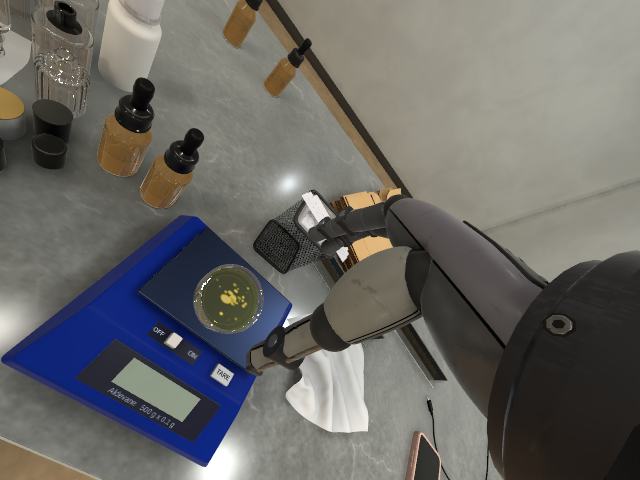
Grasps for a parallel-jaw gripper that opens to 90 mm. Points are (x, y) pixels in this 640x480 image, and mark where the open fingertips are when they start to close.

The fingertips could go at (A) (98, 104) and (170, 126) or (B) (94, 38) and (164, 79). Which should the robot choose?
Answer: A

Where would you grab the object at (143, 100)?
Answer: [[90, 96], [174, 129]]

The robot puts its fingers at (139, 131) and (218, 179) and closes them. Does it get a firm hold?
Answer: Yes

